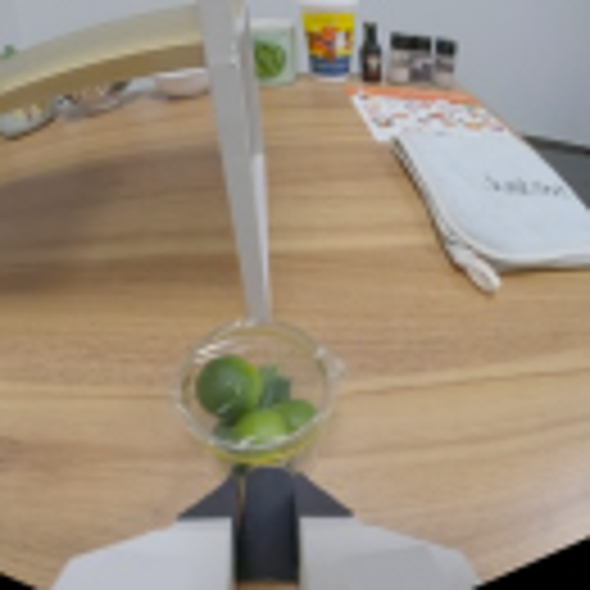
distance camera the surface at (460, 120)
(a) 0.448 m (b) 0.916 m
(a) 0.448 m
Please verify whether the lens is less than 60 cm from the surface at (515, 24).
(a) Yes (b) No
(b) No
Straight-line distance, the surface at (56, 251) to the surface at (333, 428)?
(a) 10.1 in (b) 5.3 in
(a) 10.1 in
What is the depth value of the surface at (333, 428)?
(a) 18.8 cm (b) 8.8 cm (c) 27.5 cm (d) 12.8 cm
(a) 18.8 cm
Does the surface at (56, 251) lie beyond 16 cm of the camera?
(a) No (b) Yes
(b) Yes
